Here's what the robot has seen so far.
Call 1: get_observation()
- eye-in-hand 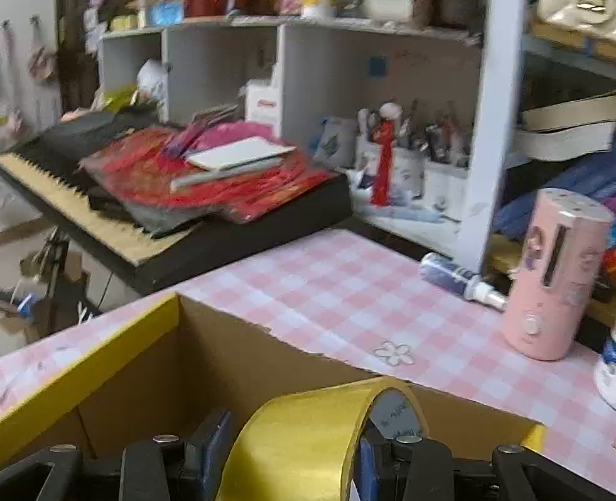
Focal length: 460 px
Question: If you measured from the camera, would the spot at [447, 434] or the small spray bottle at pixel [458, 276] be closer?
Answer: the spot at [447, 434]

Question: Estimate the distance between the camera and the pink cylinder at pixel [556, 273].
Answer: 16.2 inches

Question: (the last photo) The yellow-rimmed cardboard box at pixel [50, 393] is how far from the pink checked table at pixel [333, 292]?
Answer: 14.7 inches

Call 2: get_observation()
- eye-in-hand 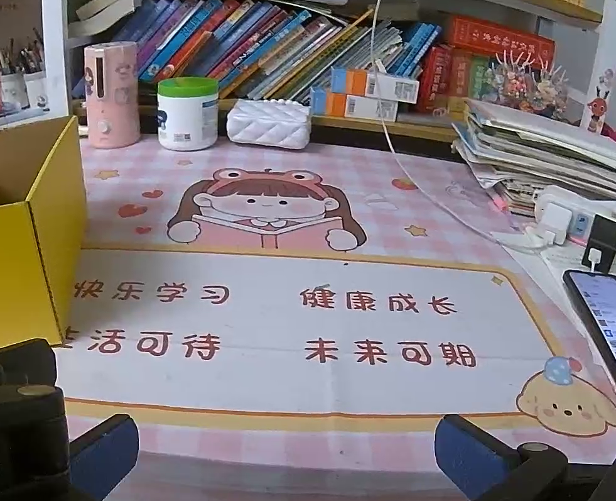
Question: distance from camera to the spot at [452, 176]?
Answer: 28.2 inches

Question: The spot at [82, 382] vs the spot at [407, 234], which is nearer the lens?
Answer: the spot at [82, 382]

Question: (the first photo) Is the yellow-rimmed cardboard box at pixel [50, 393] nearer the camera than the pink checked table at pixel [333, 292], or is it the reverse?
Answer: the yellow-rimmed cardboard box

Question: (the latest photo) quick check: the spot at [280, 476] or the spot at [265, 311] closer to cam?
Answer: the spot at [280, 476]

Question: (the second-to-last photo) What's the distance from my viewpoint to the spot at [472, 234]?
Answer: 22.0 inches

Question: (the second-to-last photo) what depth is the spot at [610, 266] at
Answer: 20.0 inches

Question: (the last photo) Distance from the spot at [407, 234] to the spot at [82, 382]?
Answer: 14.8 inches

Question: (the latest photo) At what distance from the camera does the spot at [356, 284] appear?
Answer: 16.9 inches

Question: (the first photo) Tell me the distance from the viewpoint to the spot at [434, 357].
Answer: 17.7 inches

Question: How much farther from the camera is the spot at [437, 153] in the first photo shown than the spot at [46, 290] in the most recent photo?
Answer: 19.0 inches

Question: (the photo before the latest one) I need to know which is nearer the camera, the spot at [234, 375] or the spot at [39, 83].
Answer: the spot at [234, 375]

